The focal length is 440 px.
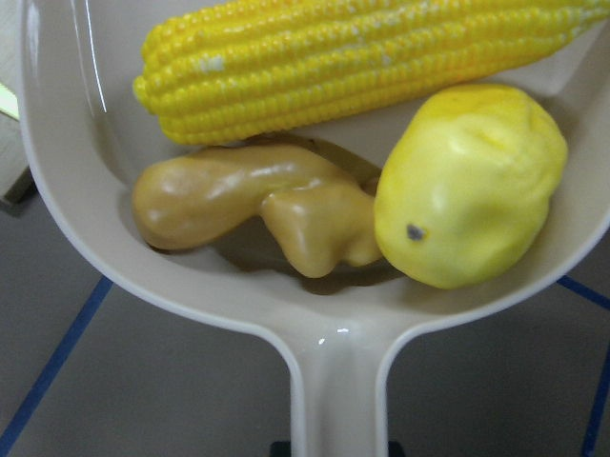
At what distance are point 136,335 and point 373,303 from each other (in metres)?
0.224

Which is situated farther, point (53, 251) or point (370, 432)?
point (53, 251)

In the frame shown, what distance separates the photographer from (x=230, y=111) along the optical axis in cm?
15.2

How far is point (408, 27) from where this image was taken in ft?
0.457

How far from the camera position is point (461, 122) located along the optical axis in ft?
0.428

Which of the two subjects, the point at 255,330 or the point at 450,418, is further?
the point at 450,418

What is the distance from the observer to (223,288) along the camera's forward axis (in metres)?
0.161

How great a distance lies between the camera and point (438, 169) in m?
0.128

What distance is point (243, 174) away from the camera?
0.161 m

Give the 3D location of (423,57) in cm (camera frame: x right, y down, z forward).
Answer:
(3.8, -5.6, 14.4)

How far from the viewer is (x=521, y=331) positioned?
0.364 meters

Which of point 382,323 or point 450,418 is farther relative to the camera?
point 450,418

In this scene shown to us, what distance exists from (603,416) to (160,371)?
34.9 cm

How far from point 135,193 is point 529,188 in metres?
0.130

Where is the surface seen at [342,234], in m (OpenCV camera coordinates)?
(0.013, 0.001, 0.161)

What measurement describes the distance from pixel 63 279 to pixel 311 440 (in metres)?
0.264

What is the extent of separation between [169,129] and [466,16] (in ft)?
0.347

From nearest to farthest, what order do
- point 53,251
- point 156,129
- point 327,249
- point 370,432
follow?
point 370,432 < point 327,249 < point 156,129 < point 53,251

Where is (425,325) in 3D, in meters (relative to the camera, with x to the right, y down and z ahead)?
(0.037, 0.029, 0.137)

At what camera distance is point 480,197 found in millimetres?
127

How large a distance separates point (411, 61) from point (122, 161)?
0.392 feet

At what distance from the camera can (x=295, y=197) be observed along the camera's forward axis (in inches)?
6.31

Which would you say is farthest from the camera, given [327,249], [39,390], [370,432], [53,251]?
[53,251]
